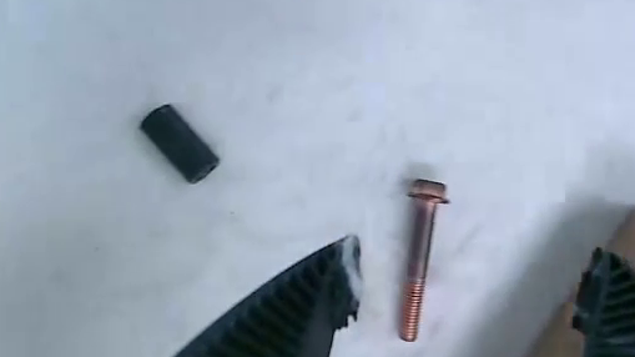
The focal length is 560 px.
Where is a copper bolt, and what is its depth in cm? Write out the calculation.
Location: (428, 194)
Edge pixels: (420, 319), (428, 181)
Apparent size = √((428 − 420)² + (319 − 181)²) = 138 px
Real size ≈ 6.1 cm
Distance from the camera = focal length × real size / apparent size = 560 × 6.1 / 138 = 24.8 cm
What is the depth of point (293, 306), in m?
0.11
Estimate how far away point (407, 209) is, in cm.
25.1
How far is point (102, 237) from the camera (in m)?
0.24
